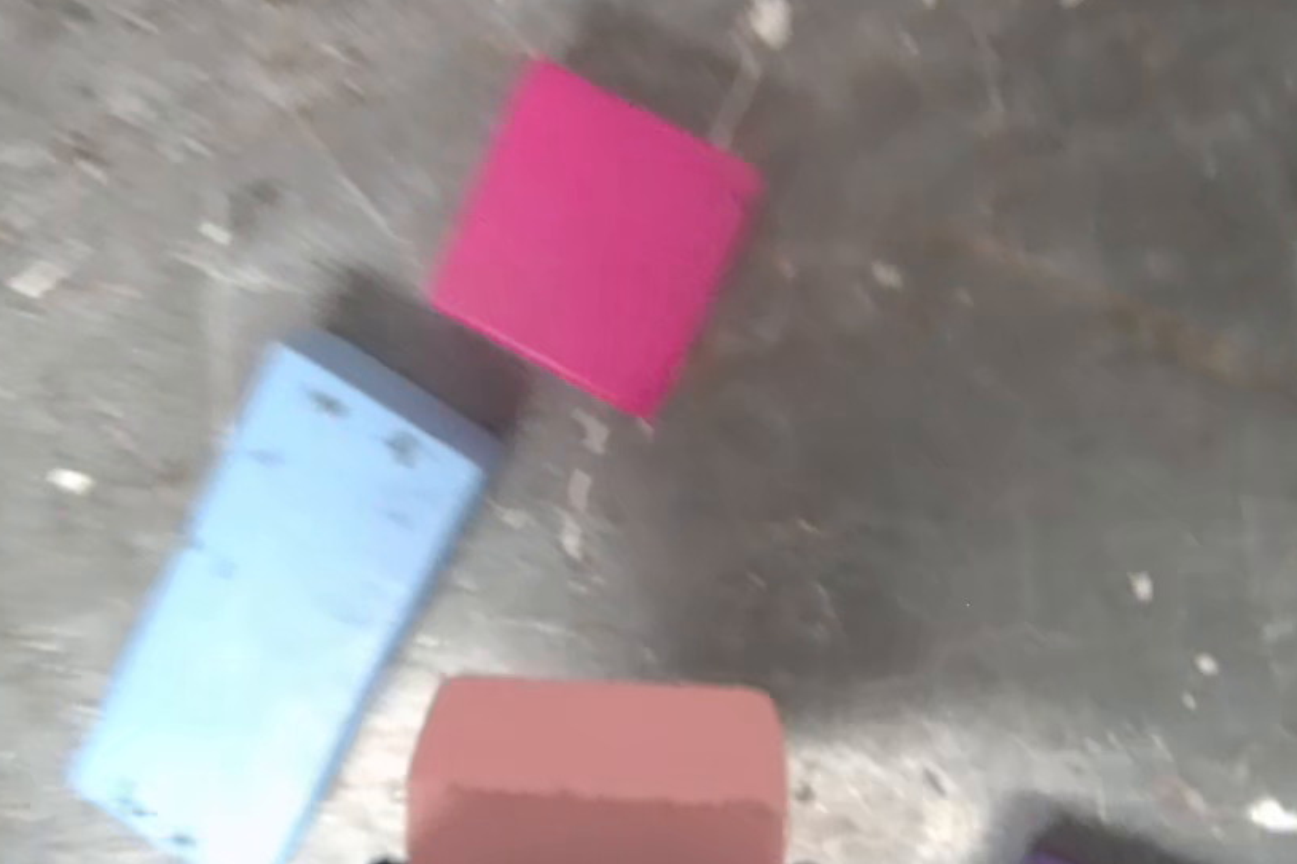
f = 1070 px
After a 90-degree counterclockwise rotation of the image, is the light blue bar positioned above or below the magenta cube at x=593, y=241?
below

Would the light blue bar get closer to the centre if the camera's view shifted left?
yes

